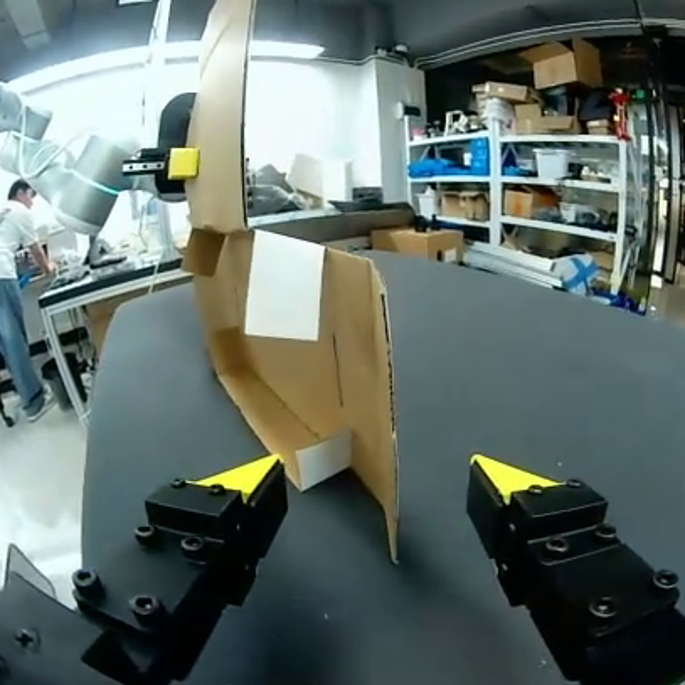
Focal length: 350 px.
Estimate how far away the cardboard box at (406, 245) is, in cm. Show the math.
Actual size ~ 62.9 cm
Edge pixels: (372, 245), (463, 245)
Size in the image = 463 - 372 = 91 px
Depth = focal length * actual size / size in the image = 350 * 62.9 / 91 = 241.9 cm
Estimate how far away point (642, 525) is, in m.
0.140
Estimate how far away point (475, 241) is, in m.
3.063
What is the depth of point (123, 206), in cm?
224.5
